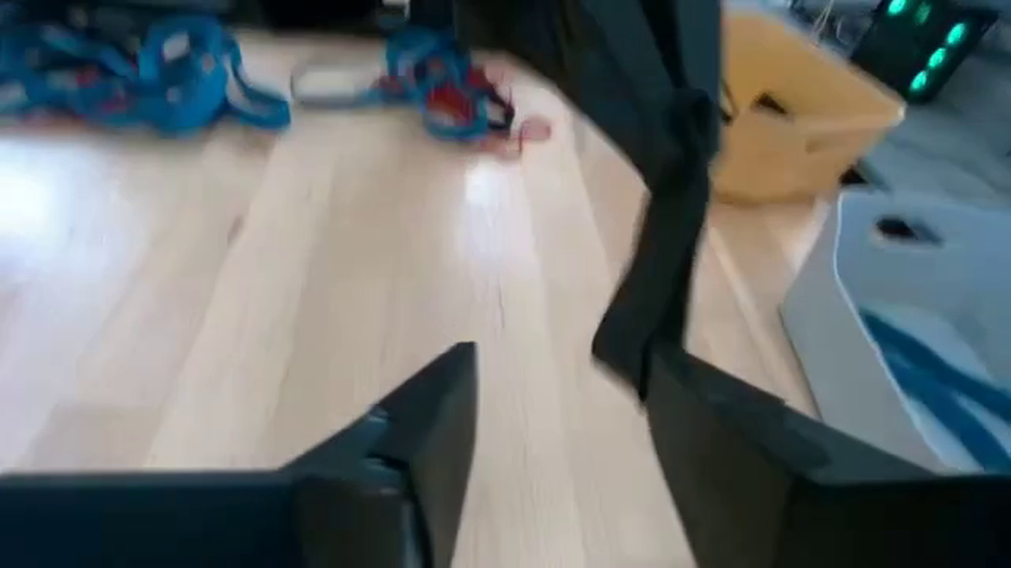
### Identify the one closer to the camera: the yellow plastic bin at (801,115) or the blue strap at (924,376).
the blue strap

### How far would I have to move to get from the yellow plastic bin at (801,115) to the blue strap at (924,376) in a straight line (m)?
0.261 m

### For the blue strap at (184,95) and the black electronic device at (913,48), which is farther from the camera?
the black electronic device

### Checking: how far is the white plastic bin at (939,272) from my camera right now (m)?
0.329 m

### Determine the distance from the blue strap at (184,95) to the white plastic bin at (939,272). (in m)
0.536 m

